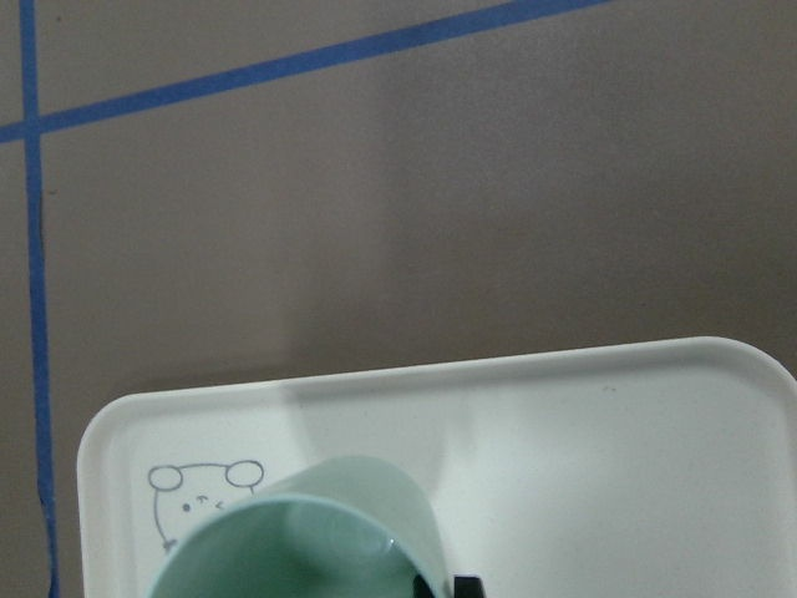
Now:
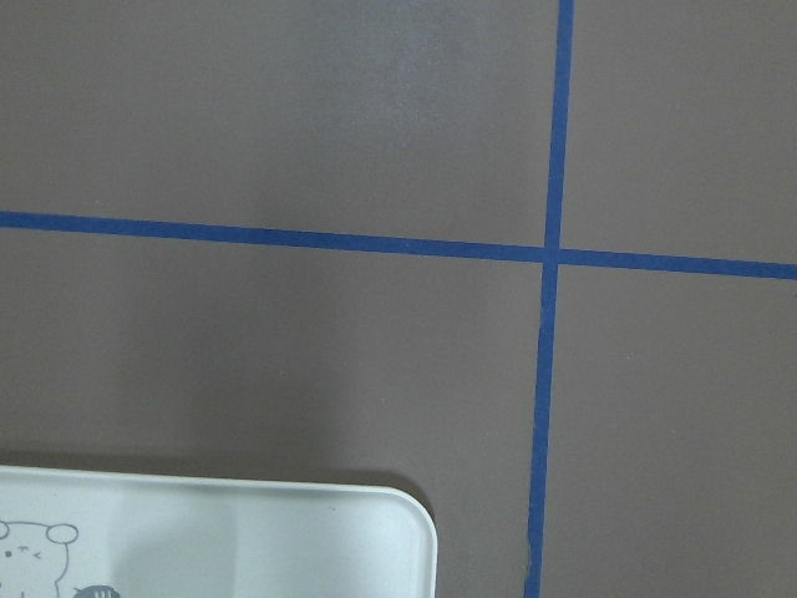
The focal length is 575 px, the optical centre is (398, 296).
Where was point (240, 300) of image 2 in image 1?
[414, 121]
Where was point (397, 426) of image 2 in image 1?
[689, 249]
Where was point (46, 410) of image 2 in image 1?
[201, 319]
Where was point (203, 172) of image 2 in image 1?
out of view
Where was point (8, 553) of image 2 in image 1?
[186, 507]
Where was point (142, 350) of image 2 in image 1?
[301, 218]
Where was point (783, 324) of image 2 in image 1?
out of view
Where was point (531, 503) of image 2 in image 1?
out of view
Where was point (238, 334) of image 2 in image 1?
[420, 167]
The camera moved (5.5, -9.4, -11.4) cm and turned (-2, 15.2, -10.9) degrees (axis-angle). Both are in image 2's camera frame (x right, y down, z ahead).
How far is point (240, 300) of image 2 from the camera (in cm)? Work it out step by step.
In image 1: (414, 121)
Lens distortion: small
With the camera's turn undone = (414, 121) rotated by (2, -15.2, 10.9) degrees = (296, 87)
Shift in y = 87 - 300 = -213 px
Pixels from centre = 87 - 296 = -209 px
Depth = (focal length × move down - pixels from centre × move ahead) / shift = (575 × (-9.4) - (-209) × (-11.4)) / (-213) = (-5405 - 2382.6) / (-213) = -7787.6 / (-213) = 36.6 cm
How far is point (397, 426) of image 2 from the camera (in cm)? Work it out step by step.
In image 1: (689, 249)
Lens distortion: small
With the camera's turn undone = (689, 249) rotated by (2, -15.2, 10.9) degrees = (523, 271)
Shift in y = 271 - 426 = -155 px
Pixels from centre = 271 - 296 = -25 px
Depth = (focal length × move down - pixels from centre × move ahead) / shift = (575 × (-9.4) - (-25) × (-11.4)) / (-155) = (-5405 - 285) / (-155) = -5690 / (-155) = 36.7 cm
